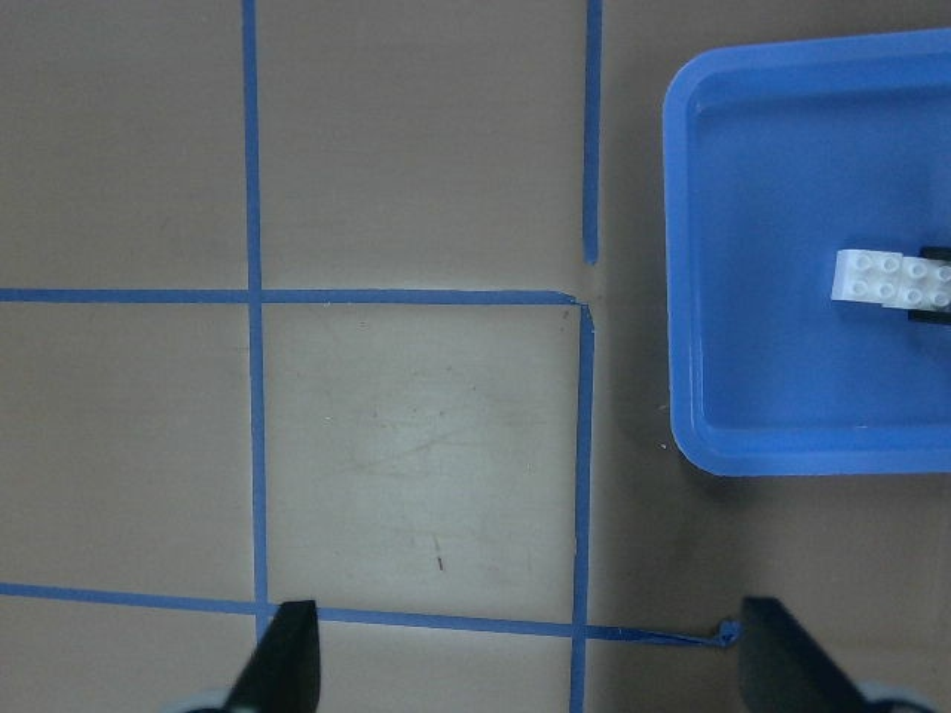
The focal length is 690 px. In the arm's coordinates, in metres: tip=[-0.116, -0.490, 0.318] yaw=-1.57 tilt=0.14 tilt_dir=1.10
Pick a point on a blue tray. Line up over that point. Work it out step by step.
Blue tray: at (807, 149)
Where the gripper would land: (557, 415)
Offset right in the picture ≈ 0.164 m
Offset up in the picture ≈ 0.174 m
Picture right, in the arm's axes = (cos(yaw), sin(yaw)) = (cos(-1.57), sin(-1.57)) = (0.001, -1.000)
Picture up, in the arm's axes = (-sin(yaw), cos(yaw)) = (1.000, 0.001)
Move = offset right * picture right + offset up * picture up = 0.164 * (0.001, -1.000) + 0.174 * (1.000, 0.001) = (0.174, -0.164) m
Goal = tip + move = (-0.116, -0.490) + (0.174, -0.164) = (0.058, -0.654) m
Length of the move = sqrt(0.174^2 + (-0.164)^2) = 0.239 m
Lined up before the move (within 0.02 m)? 0.239 >= 0.02, so no
